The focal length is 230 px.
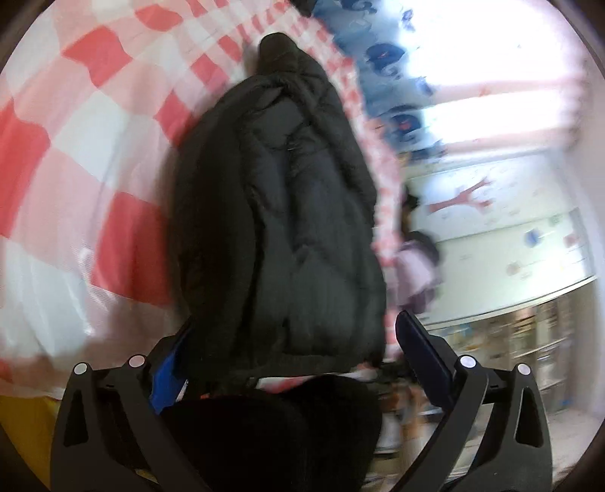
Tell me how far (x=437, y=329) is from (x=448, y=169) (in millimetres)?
1429

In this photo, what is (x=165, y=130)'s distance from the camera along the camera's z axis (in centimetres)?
15.2

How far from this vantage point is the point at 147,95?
0.445 ft

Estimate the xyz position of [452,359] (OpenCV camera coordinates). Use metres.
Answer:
(0.058, 0.043, 0.068)

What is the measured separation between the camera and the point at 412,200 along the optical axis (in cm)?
187.8

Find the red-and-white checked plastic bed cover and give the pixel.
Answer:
(87,159)

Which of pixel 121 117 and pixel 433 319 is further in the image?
pixel 433 319

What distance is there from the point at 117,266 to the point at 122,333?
0.132ft

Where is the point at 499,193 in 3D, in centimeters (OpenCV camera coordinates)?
(176.1, -47.7, 149.0)

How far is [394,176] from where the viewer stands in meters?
1.348

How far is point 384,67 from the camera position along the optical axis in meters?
0.956

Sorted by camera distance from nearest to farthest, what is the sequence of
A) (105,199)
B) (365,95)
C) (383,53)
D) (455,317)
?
(105,199) → (383,53) → (365,95) → (455,317)

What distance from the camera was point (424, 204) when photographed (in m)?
1.881

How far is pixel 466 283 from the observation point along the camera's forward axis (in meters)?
1.528

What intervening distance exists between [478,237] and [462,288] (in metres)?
0.455

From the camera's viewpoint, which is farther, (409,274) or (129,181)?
(409,274)

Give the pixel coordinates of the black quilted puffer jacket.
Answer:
(280, 227)

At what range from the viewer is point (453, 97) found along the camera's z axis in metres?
1.017

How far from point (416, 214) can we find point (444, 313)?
896 millimetres
